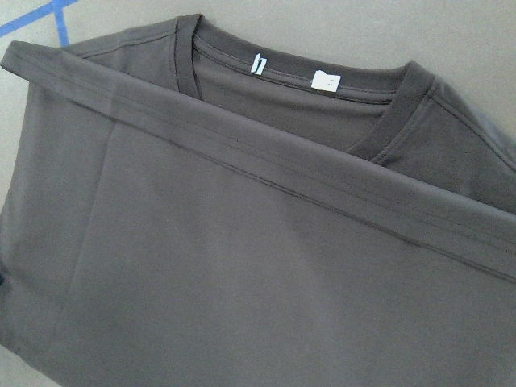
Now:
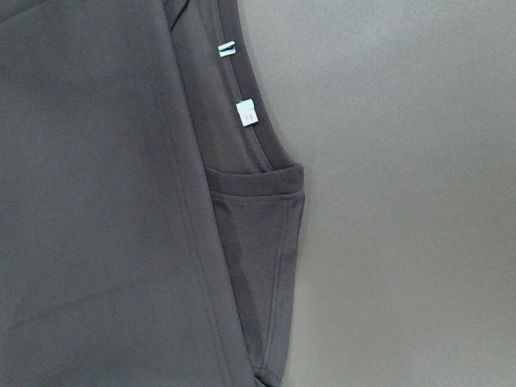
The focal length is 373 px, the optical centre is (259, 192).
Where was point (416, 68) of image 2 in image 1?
out of view
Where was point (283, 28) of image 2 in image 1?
out of view
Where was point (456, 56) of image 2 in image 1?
out of view
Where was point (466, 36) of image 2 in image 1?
out of view
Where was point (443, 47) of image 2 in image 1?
out of view
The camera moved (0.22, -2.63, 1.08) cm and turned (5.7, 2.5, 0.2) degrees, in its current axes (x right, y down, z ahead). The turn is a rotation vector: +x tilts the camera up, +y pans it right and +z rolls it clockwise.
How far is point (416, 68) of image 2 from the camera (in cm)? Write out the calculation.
Same point in image 1: out of view, so can't triangulate
Estimated depth ≈ 25.9 cm
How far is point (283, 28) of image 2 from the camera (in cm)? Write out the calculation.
Same point in image 1: out of view, so can't triangulate
Estimated depth ≈ 28.4 cm
